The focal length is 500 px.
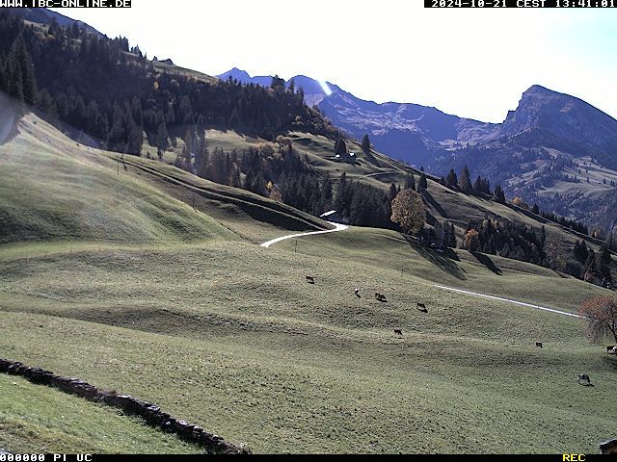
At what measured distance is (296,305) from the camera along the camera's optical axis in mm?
60094

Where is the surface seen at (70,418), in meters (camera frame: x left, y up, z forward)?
(10.20, -8.05, 21.62)

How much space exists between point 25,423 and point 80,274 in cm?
4077

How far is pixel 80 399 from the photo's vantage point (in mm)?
24312

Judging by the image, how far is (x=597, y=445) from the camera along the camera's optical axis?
113 feet

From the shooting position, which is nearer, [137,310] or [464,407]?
[464,407]

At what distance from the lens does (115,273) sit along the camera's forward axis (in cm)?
6006

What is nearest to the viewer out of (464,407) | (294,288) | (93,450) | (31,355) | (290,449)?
(93,450)

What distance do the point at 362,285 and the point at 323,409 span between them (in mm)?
42478

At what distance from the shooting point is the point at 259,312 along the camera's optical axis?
55.8m

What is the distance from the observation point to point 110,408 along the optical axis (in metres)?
24.1

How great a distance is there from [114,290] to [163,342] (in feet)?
58.2

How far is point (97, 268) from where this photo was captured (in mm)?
60312

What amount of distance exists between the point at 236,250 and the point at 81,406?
55831 mm

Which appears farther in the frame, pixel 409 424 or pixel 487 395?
pixel 487 395

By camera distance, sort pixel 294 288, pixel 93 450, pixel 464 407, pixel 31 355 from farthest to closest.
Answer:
1. pixel 294 288
2. pixel 464 407
3. pixel 31 355
4. pixel 93 450

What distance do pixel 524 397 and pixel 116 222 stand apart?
61.1 meters

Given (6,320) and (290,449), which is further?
(6,320)

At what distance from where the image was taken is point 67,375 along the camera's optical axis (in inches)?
1065

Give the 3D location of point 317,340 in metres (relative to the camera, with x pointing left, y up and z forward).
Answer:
(-0.90, -10.76, 49.56)

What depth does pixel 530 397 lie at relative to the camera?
45.1 meters

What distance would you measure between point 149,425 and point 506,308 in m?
61.3

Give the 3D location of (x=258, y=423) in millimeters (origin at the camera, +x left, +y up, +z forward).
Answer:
(2660, -10357, 27000)
